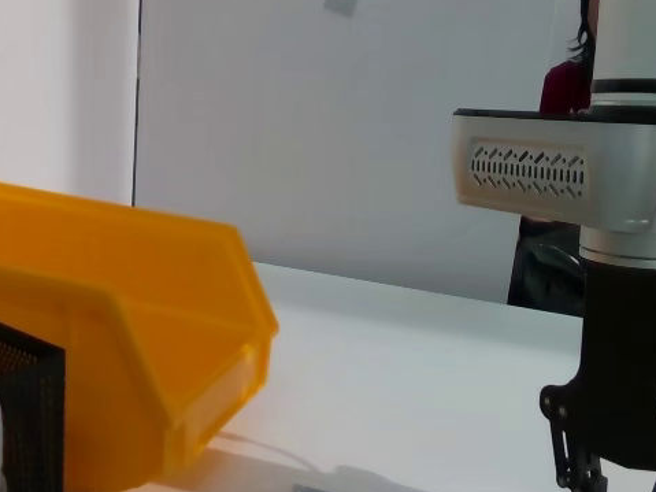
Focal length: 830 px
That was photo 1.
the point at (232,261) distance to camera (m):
0.51
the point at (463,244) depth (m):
0.82
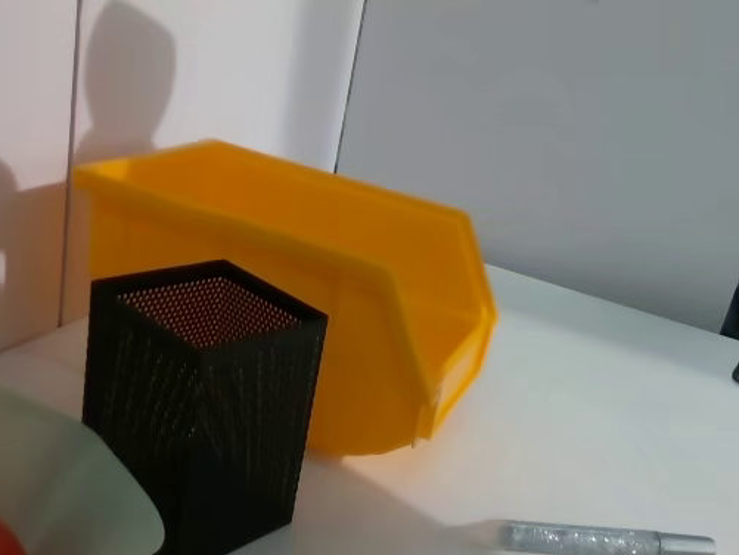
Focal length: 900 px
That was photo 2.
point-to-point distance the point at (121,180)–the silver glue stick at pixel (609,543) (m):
0.31
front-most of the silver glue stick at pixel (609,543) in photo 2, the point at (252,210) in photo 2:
silver glue stick at pixel (609,543) in photo 2
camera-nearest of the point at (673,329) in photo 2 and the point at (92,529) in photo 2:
point at (92,529) in photo 2
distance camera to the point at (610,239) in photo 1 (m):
0.36
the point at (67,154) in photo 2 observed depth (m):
0.53
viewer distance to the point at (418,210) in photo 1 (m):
0.82
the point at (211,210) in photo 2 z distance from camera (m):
0.45
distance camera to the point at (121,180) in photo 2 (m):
0.47
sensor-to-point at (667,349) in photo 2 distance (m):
0.74
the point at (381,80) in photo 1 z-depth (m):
0.79
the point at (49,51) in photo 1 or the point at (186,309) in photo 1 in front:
point at (186,309) in photo 1
